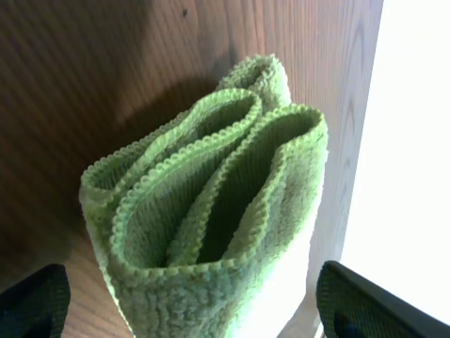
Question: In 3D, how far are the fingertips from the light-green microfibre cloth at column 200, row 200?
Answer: 2.5 cm.

